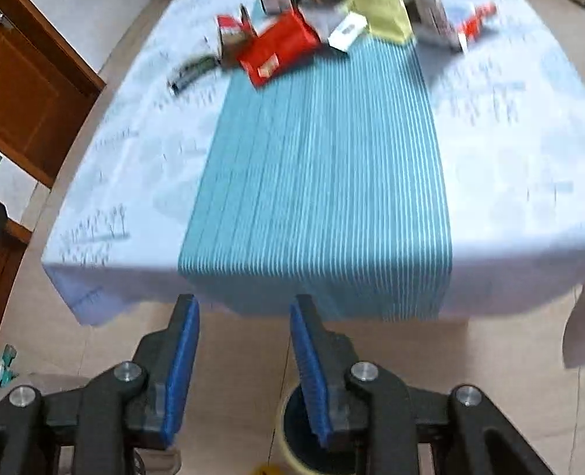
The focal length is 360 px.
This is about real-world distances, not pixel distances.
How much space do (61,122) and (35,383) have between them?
1998 millimetres

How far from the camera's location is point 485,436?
64mm

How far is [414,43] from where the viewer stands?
1.104 ft

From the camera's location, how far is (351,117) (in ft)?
1.044

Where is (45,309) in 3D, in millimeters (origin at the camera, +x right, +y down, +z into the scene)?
(-1082, 344, 1283)

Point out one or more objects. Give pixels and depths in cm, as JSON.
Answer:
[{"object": "round bin", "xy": [304, 442], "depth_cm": 64.5}, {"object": "dark wrapper", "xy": [192, 71], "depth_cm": 43.4}, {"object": "red packet", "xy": [276, 46], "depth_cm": 38.1}]

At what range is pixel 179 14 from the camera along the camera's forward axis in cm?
59.5

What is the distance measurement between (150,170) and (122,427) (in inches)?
14.39

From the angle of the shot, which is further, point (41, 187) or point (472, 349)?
point (41, 187)

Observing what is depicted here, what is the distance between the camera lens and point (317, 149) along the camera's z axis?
315mm

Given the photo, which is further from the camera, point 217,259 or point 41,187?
point 41,187

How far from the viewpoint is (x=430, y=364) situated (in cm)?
77.2

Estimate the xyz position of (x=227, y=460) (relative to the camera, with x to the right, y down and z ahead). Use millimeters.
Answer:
(-151, 600, 807)

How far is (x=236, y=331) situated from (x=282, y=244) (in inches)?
29.77

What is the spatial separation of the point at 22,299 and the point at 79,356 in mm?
604

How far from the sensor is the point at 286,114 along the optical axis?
0.349 metres

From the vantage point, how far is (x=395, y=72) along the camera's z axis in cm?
32.6

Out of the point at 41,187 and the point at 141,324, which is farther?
the point at 41,187
